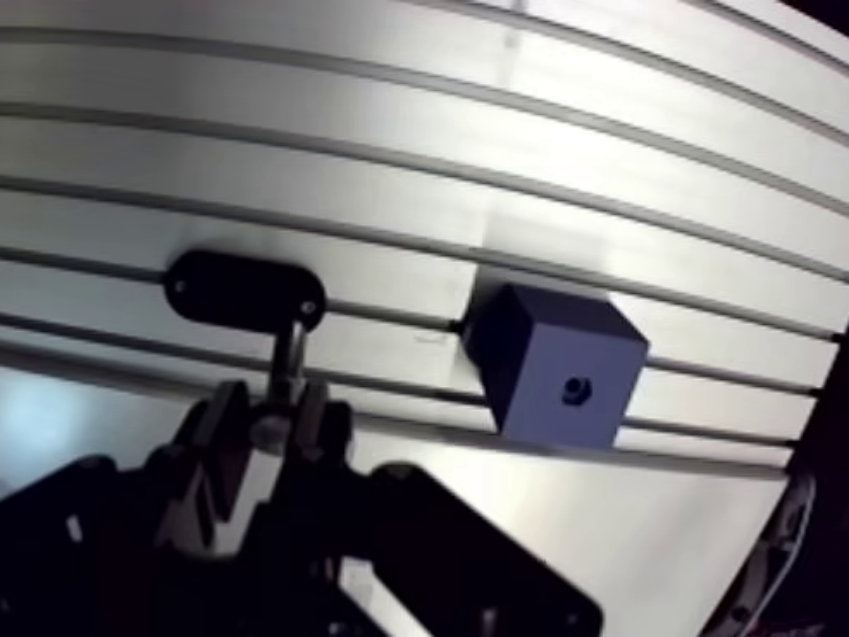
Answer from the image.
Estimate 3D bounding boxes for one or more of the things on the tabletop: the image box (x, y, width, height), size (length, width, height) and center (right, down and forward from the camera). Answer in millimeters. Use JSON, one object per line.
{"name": "blue cube block", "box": [465, 286, 184, 163], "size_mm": [91, 81, 68], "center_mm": [76, 26, 404]}

